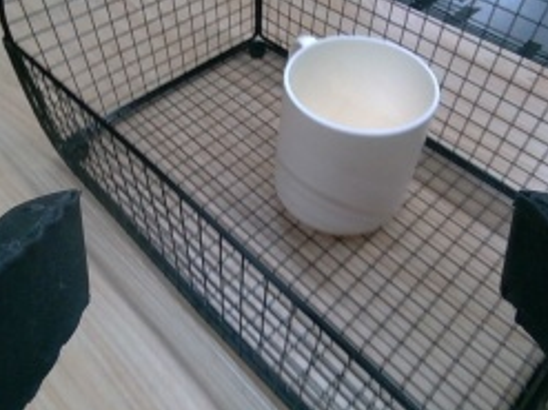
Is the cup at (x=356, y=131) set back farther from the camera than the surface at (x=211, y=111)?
No
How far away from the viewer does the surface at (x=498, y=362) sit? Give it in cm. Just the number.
26.1
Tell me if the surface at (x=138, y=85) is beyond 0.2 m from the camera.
Yes
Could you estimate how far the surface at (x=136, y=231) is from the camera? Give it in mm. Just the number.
297
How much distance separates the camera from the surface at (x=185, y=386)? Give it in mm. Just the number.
251
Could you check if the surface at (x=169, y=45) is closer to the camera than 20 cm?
No
